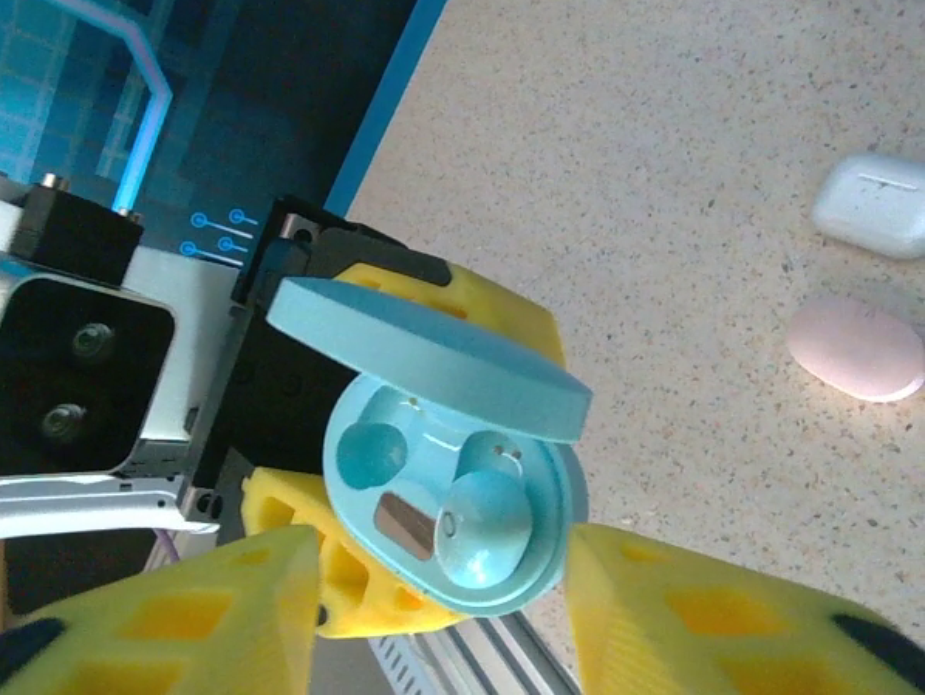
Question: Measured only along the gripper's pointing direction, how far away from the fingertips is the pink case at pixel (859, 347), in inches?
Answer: The pink case at pixel (859, 347): 7.2 in.

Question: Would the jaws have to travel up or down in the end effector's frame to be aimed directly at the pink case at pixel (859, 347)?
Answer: It's down in the gripper's frame.

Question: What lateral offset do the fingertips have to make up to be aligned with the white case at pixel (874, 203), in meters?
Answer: Close to 0.213 m right.

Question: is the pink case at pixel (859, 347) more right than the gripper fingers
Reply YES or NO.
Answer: YES

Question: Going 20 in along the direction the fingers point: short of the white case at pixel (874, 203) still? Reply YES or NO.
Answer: NO

